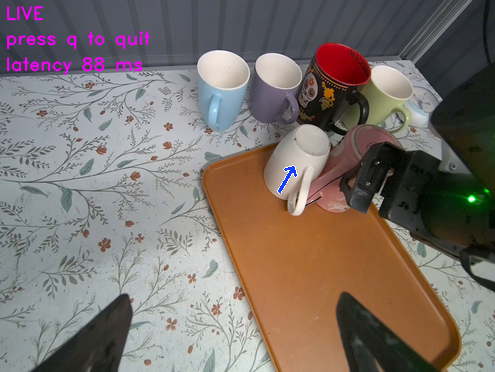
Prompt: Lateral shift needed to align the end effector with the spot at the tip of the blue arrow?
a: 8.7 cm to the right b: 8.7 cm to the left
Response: a

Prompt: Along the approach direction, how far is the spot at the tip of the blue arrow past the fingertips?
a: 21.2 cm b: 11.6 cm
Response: a

